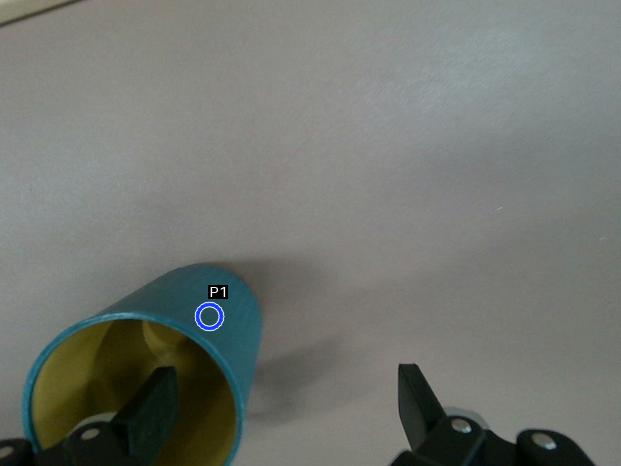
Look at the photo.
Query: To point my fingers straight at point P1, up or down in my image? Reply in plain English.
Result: To point straight at point P1, the robot's hand shifts in its camera picture up.
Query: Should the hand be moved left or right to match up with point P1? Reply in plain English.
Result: The lateral correction needed for point P1 is to the left.
